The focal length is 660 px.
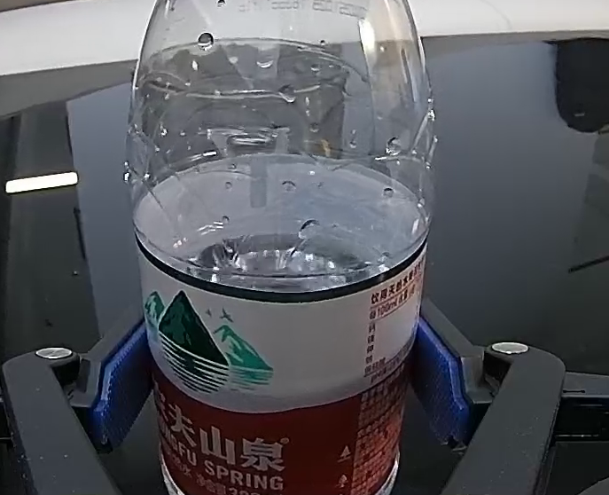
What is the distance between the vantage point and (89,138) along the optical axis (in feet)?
1.376

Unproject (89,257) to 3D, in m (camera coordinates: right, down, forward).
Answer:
(-0.098, 0.006, 0.291)

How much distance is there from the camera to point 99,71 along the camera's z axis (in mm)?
566

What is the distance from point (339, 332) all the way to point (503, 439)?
0.125ft

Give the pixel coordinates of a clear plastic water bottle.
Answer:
(280, 110)

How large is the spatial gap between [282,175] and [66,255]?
0.725 feet

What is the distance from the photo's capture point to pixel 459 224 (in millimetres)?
313

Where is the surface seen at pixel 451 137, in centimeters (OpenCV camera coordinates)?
(9.4, -6.9, 40.9)

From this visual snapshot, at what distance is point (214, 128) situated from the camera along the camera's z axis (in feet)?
0.320

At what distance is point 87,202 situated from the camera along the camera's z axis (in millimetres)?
338

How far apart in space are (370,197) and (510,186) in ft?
0.880

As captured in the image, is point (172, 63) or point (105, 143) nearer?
point (172, 63)

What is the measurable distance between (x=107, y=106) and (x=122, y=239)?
0.691 ft

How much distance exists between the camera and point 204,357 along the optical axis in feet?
0.369

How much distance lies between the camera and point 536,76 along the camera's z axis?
0.531 metres

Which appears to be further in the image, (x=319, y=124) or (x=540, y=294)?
(x=540, y=294)

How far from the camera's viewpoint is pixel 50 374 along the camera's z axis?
0.318ft

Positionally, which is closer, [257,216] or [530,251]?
[257,216]
